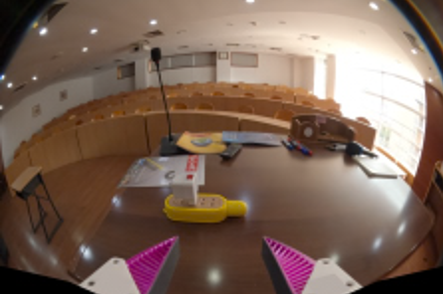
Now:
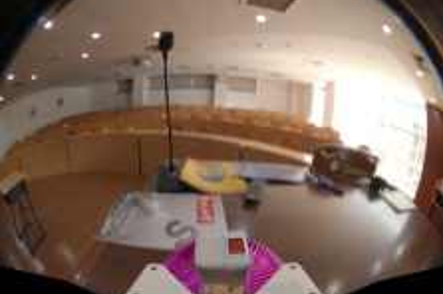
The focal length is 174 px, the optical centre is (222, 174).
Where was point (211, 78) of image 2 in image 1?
[213, 55]
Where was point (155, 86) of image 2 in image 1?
[157, 67]
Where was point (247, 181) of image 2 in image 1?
[227, 145]
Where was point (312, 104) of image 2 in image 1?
[315, 77]
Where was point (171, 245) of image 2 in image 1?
[167, 183]
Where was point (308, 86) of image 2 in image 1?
[310, 59]
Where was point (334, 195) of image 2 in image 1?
[303, 156]
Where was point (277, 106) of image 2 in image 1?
[279, 79]
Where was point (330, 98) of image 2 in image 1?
[332, 71]
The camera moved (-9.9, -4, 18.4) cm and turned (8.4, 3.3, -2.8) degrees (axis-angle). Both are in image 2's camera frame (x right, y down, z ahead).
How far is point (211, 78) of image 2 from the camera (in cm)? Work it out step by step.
Match in image 1: (213, 55)
Lens distortion: too large to triangulate
Depth by eye ≈ 637.2 cm
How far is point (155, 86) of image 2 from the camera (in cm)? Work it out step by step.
Match in image 1: (157, 67)
Lens distortion: too large to triangulate
Depth by eye ≈ 626.4 cm
